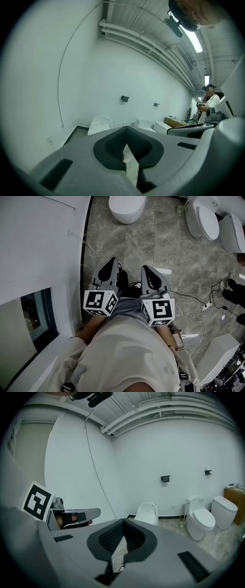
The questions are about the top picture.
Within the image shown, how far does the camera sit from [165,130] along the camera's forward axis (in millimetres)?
1361

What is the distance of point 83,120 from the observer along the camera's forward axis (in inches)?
49.93

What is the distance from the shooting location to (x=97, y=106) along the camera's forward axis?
1336 mm

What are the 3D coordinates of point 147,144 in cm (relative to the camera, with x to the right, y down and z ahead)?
(2.7, 5.3, 5.4)

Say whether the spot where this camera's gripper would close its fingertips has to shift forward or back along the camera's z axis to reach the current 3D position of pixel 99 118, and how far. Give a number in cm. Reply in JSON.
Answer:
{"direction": "forward", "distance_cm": 99.1}

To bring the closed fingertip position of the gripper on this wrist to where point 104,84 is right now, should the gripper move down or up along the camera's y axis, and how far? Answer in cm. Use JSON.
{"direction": "up", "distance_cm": 38.2}

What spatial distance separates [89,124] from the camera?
52.43 inches

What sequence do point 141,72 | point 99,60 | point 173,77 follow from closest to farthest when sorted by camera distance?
point 99,60 → point 141,72 → point 173,77

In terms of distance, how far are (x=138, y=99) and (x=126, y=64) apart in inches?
40.39

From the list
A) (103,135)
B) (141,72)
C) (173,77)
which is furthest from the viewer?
(173,77)

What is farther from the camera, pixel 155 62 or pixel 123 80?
pixel 155 62

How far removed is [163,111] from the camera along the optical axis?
2.06 meters

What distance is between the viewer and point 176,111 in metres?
2.48

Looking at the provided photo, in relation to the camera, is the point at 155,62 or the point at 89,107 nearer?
the point at 89,107

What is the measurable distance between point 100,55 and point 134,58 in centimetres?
90.0

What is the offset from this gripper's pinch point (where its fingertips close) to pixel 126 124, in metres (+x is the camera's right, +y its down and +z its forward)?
(0.065, 0.709, 1.532)

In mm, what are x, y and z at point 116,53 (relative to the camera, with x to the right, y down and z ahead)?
(-201, -1157, 1254)

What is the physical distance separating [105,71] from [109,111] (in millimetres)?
996

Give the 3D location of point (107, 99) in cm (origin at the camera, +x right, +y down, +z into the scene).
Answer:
(-40.8, 3.6, 138.8)

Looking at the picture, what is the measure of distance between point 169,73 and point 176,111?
2.02 metres

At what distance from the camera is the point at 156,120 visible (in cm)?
201.0

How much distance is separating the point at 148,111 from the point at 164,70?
1646 mm

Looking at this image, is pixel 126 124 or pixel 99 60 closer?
pixel 99 60

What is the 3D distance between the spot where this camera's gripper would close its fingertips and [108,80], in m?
1.36

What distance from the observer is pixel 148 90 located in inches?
66.97

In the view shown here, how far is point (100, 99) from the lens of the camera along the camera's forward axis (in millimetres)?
1337

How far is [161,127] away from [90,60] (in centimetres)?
268.2
